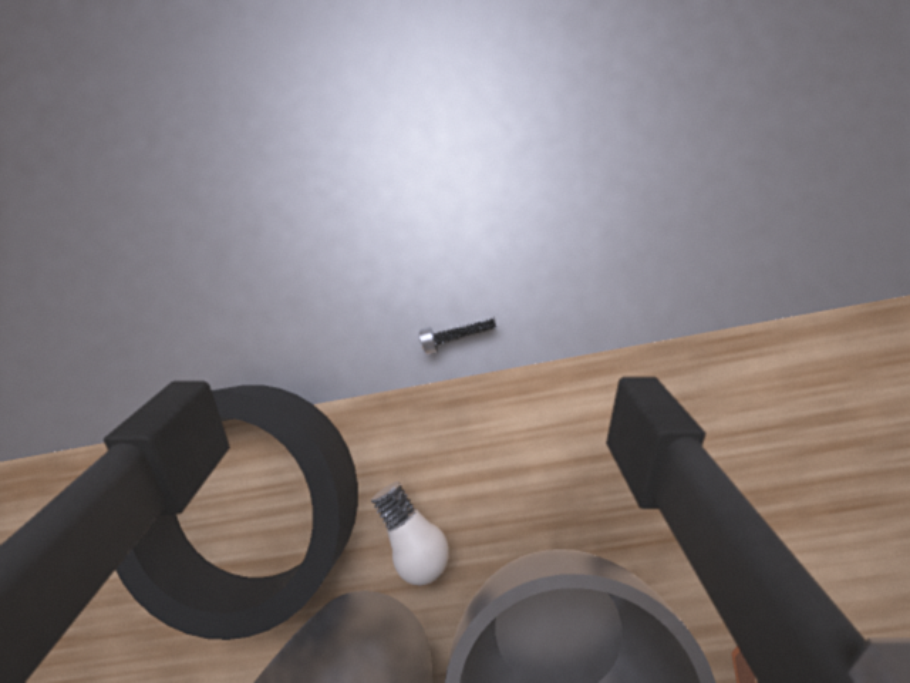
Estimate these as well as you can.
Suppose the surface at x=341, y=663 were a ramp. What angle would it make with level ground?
88°.
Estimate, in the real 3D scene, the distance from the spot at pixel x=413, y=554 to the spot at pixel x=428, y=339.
83 mm.
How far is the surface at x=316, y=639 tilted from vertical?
5°.
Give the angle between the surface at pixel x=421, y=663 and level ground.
81°.
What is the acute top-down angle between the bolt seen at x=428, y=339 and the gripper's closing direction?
14°.
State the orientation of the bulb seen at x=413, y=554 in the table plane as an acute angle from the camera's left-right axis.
59°.
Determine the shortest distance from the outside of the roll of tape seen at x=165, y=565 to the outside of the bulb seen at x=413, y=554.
9 mm.
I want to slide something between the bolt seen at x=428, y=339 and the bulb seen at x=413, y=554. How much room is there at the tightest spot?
53 mm.
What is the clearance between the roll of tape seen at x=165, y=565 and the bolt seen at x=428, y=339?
52 mm.
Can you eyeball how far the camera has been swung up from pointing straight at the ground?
4°.
